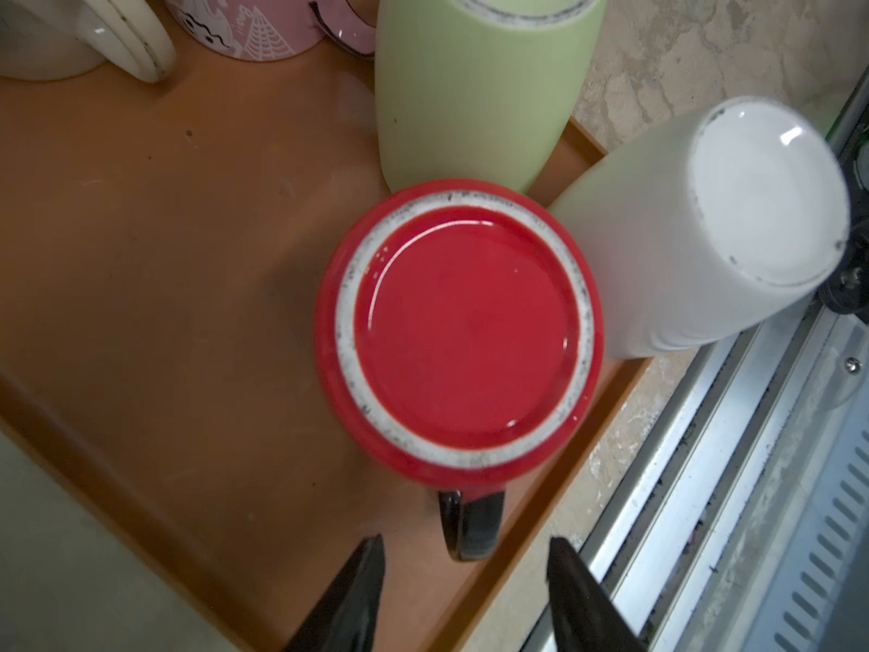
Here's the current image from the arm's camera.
Q: Any idea how wide the red mug located at (459, 331) is?
1) 3.1 inches 2) 14.4 inches 3) 6.7 inches 4) 1.4 inches
A: 1
Q: Say which is more distant from the camera: the tray or the red mug located at (459, 331).
1) the red mug 2) the tray
A: 2
